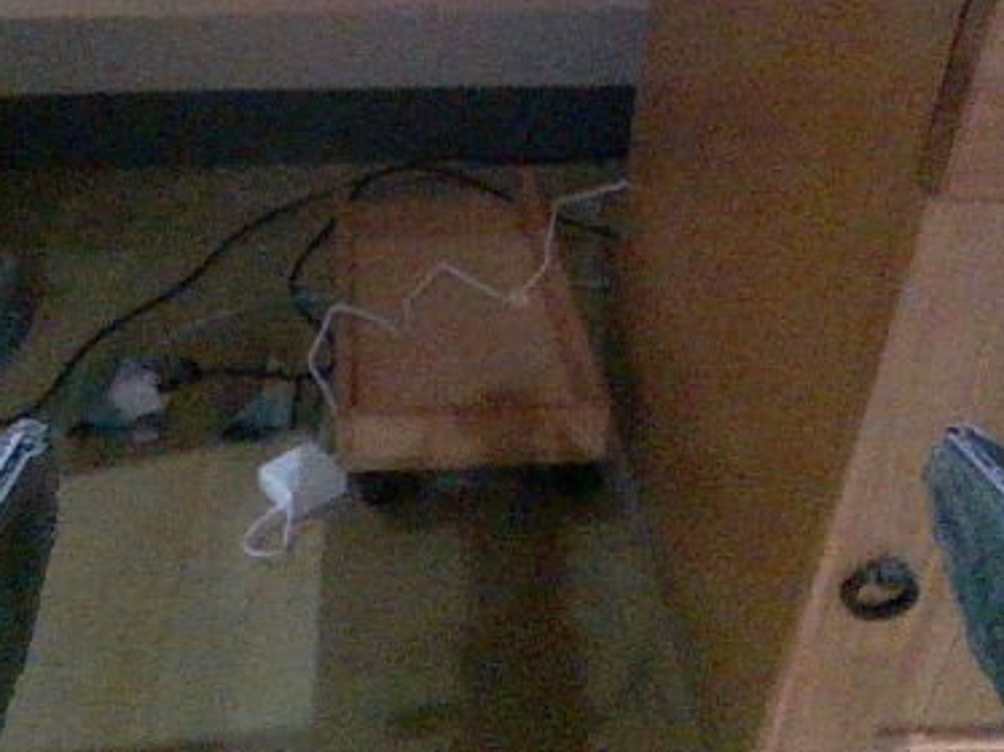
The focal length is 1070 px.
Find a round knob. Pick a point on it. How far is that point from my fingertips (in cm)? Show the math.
Where the fingertips would meet: at (479, 465), depth ≈ 10.0 cm
Round knob: at (876, 584), depth ≈ 58.0 cm
Forward = object depth - fingertip depth = 58.0 - 10.0 = 48.0 cm
Right of the fingertips ≈ 25.5 cm
Down from the fingertips ≈ 17.4 cm
Total distance = sqrt(forward^2 + right^2 + down^2) = sqrt(48.0^2 + 25.5^2 + 17.4^2) = 57.1 cm
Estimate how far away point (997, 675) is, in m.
0.091
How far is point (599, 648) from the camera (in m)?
0.852
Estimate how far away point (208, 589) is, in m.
0.900
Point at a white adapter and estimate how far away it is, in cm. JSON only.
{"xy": [304, 479], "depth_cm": 96.8}
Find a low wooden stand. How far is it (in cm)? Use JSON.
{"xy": [463, 337], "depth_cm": 108.7}
